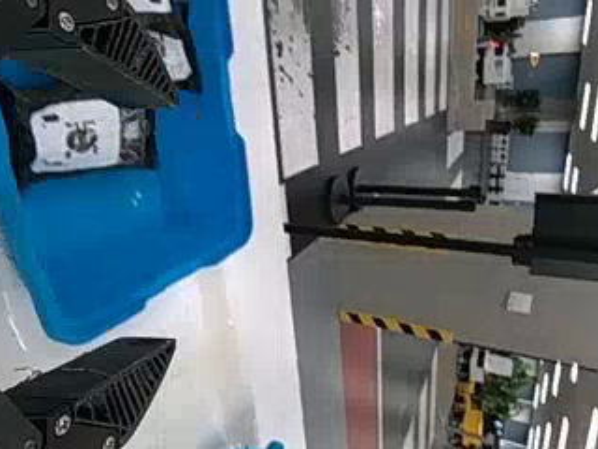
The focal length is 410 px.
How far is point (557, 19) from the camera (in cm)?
1014.1
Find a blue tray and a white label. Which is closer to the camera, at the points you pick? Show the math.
Blue tray: at (113, 231), depth ≈ 39.2 cm
White label: at (77, 126), depth ≈ 29.6 cm
Depths: 29.6 < 39.2
Answer: white label
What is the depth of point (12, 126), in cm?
27.5
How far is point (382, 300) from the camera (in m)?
2.728
